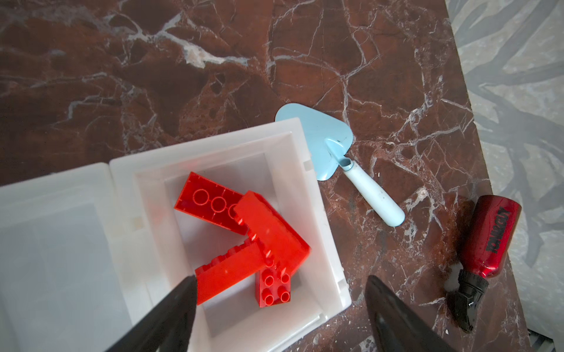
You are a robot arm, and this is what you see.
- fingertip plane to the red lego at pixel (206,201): 0.079 m
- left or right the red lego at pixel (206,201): left
